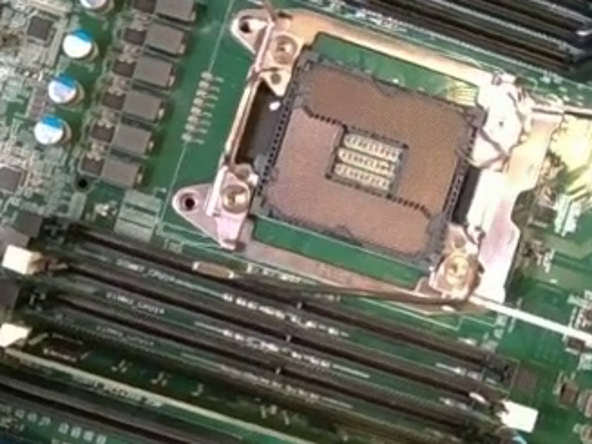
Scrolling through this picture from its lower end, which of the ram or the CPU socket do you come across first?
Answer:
the ram
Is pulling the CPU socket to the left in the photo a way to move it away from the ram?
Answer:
no
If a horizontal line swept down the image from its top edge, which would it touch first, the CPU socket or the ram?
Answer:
the CPU socket
